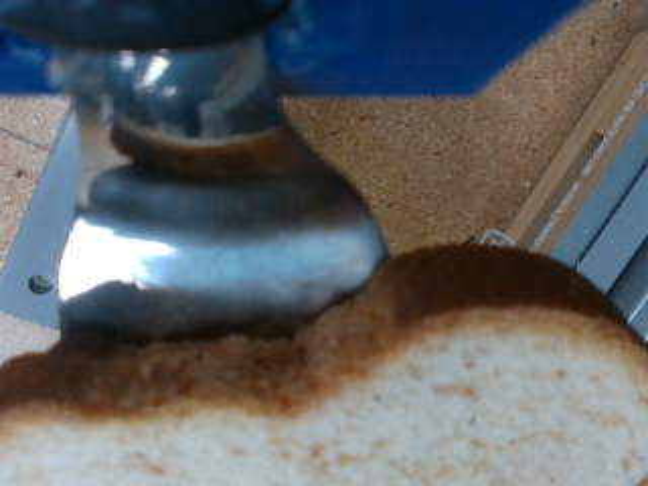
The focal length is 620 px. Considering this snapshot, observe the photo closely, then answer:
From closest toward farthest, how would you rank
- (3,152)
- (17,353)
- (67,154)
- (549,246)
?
(67,154) → (549,246) → (3,152) → (17,353)

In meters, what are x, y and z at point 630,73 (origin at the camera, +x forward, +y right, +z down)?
(0.242, 0.115, -0.065)

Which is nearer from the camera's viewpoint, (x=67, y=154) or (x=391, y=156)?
(x=67, y=154)

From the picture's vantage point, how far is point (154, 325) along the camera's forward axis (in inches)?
3.52

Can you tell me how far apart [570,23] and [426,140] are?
0.234 ft

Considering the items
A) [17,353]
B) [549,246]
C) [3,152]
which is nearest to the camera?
[549,246]

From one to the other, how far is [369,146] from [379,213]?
2.9 cm

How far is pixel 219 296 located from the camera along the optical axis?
89mm

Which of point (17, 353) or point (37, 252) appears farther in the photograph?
point (17, 353)

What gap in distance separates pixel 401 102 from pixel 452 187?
43 millimetres

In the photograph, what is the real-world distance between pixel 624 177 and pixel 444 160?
0.256ft

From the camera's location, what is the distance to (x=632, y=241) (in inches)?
7.93

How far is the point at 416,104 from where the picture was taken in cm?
25.0

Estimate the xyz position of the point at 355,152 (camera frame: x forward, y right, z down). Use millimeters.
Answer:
(255, 9, -36)

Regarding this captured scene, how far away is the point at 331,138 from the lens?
252mm

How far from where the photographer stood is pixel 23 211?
25.0 centimetres

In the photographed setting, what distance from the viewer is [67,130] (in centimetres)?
17.9

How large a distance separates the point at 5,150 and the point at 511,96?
0.201 meters

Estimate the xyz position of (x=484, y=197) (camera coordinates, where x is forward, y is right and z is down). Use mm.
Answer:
(268, 65, -19)

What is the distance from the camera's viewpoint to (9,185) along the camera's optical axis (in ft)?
0.806

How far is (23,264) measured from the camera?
0.190 metres

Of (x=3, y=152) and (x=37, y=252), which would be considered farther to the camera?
(x=3, y=152)
